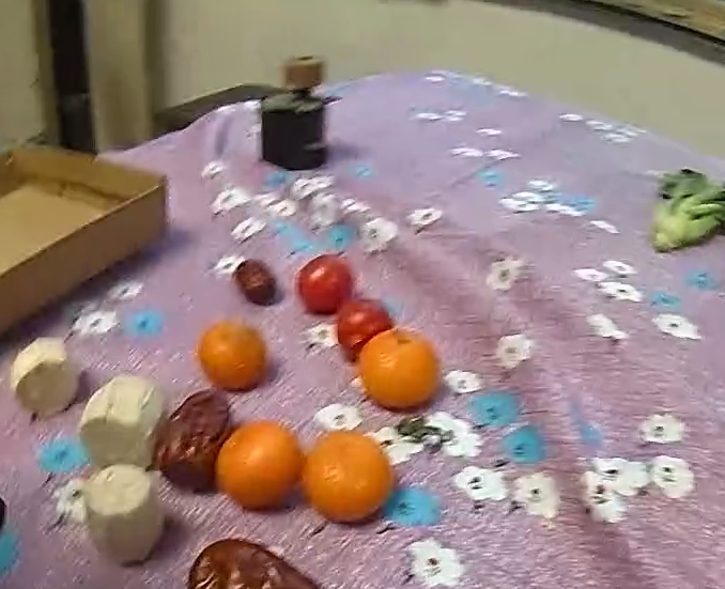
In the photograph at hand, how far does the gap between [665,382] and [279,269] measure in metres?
0.23

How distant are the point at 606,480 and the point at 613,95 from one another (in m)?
1.31

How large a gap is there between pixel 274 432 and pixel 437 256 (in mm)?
172

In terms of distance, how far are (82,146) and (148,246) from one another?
1.80 meters

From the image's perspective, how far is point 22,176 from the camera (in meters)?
0.49

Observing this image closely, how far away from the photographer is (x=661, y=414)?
0.878 feet

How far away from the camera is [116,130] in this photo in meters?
2.03

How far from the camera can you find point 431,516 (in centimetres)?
23.8

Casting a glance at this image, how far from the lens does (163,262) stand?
408mm

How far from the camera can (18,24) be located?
75.40 inches

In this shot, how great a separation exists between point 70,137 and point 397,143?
5.669ft

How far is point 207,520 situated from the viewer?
0.23m

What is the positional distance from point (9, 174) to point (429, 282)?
355mm

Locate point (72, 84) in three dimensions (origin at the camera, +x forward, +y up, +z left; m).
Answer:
(1.867, 0.709, 0.901)

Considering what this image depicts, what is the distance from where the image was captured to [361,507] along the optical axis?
0.23 m

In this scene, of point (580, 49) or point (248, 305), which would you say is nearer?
point (248, 305)

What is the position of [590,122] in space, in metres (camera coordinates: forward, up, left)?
(0.725, 0.214, -0.255)

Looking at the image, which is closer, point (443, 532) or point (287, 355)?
point (443, 532)

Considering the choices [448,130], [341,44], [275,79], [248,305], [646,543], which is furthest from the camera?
[275,79]

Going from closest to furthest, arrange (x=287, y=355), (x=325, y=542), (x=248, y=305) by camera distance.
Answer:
(x=325, y=542) → (x=287, y=355) → (x=248, y=305)

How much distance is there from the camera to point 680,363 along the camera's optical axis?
329 mm

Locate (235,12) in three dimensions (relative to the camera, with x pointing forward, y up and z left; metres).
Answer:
(1.906, 0.903, 0.400)

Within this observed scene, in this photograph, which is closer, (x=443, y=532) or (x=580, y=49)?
(x=443, y=532)
